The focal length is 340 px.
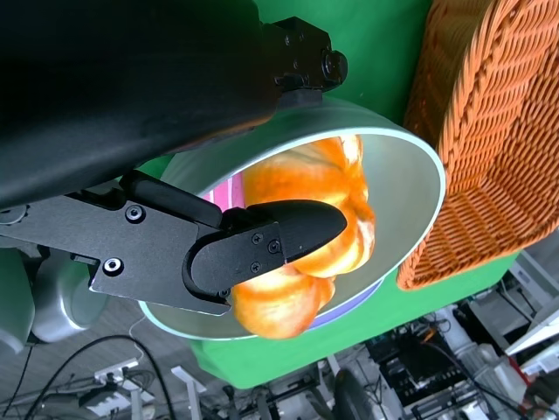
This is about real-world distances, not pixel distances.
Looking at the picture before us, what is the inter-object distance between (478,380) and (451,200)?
2.590 metres

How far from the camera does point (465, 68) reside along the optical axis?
0.596 ft

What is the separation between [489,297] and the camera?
319.9cm

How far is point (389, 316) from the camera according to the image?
64.6 cm

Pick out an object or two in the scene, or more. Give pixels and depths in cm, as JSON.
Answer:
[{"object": "basket", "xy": [489, 130], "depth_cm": 31.6}]

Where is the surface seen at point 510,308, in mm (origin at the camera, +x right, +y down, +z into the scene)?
(2096, 905, 3135)

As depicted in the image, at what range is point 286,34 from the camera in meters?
0.134

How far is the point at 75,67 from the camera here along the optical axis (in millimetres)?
61

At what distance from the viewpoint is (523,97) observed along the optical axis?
31.0cm

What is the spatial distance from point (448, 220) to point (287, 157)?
248mm

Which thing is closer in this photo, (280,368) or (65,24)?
(65,24)

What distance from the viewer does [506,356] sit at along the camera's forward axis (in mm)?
2401

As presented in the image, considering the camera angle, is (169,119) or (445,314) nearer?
(169,119)

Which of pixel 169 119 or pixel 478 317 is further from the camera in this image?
pixel 478 317

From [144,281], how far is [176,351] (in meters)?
2.003

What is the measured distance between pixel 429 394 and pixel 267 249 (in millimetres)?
3343

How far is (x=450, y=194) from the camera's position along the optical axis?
1.235 ft

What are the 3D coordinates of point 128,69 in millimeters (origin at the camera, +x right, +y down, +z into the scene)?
(-31, -28, 67)
